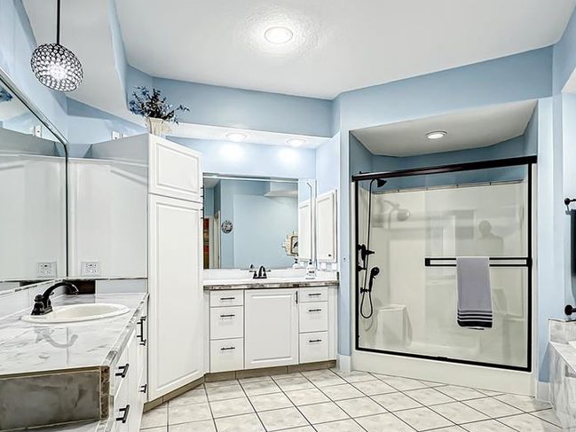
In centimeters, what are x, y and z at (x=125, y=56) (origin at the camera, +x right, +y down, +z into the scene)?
(-125, -121, 294)

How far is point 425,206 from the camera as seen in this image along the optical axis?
3601 mm

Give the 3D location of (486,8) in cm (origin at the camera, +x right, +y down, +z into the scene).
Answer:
(124, -129, 249)

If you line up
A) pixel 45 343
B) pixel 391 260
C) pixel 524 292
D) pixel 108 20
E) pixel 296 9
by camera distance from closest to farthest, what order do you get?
pixel 45 343
pixel 108 20
pixel 296 9
pixel 524 292
pixel 391 260

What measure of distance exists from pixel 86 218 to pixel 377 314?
267cm

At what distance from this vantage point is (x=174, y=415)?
95.3 inches

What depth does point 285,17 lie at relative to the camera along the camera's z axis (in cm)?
257

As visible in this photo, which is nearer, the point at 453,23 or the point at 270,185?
the point at 453,23

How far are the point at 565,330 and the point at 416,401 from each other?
1172mm

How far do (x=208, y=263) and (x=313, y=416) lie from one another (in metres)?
1.70

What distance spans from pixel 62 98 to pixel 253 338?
2.40 meters

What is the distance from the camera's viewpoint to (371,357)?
3.36 metres

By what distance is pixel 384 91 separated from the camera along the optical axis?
3.47 metres

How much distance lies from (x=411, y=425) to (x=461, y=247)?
177 centimetres

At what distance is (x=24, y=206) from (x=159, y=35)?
1.54m

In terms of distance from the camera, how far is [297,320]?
3343mm

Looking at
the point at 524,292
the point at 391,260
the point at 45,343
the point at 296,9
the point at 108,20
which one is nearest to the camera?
the point at 45,343

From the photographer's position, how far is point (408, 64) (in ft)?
10.4

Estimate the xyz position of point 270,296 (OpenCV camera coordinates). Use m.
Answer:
(-0.16, 0.74, 3.28)

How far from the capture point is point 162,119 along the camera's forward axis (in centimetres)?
290

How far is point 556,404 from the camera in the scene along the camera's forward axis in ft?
8.12

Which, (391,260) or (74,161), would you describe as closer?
(74,161)
